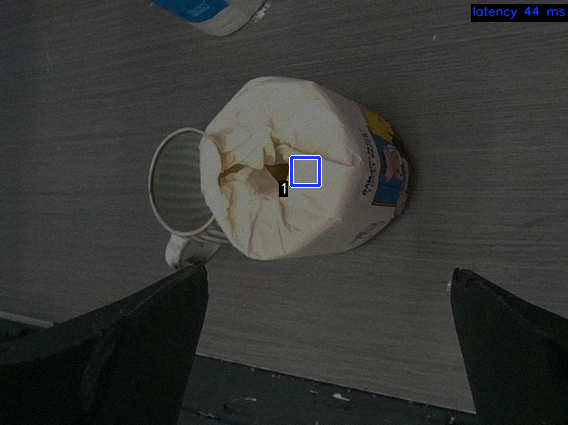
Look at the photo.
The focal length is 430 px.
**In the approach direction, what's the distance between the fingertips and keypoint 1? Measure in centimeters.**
9.9

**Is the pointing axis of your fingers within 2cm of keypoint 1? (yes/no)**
No.

